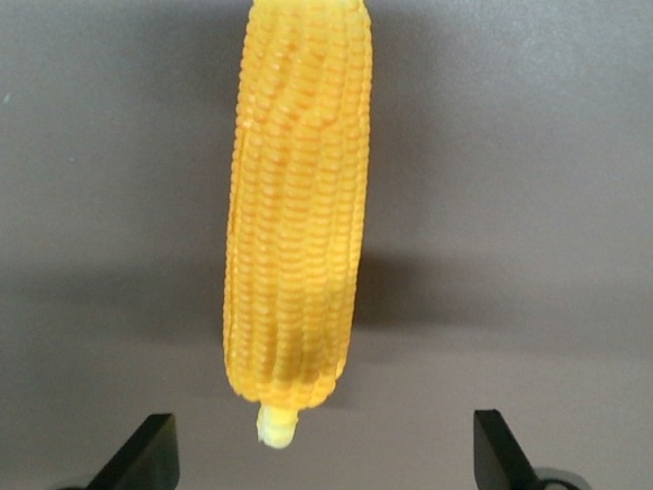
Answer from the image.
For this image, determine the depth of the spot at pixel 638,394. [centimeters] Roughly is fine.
Estimated at 22 centimeters.
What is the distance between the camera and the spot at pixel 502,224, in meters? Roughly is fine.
The depth is 0.20 meters.
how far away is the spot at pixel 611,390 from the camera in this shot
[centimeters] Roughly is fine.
The depth is 22 centimeters.
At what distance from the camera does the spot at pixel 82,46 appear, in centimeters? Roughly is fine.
Approximately 19 centimeters.
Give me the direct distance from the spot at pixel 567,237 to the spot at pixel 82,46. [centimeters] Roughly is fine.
It comes to 20 centimeters.
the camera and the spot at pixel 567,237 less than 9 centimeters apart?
no
